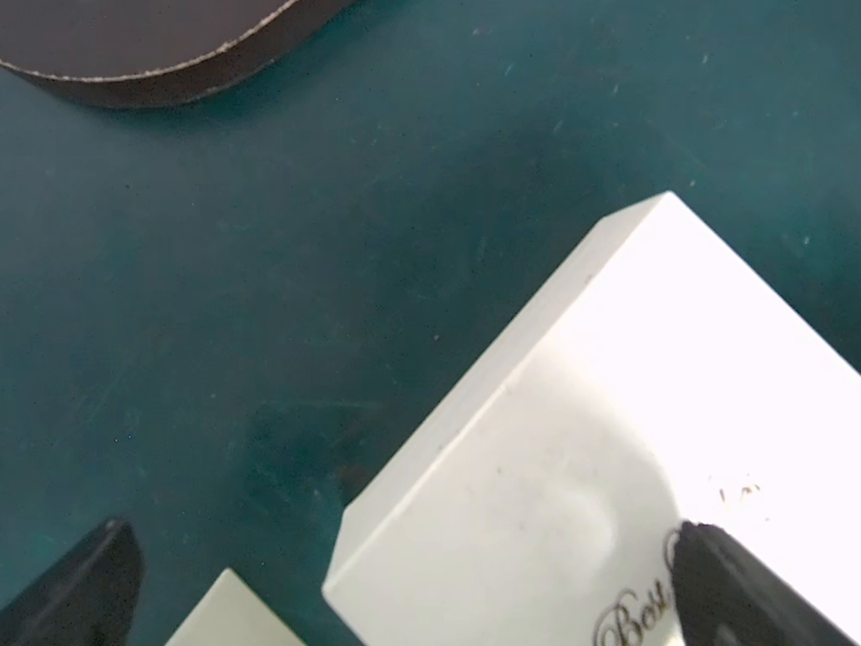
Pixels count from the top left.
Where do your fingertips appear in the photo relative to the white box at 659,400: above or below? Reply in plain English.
The fingertips appear below the white box at 659,400 in the photo.

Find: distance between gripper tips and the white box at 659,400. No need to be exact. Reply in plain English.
2 inches, roughly.

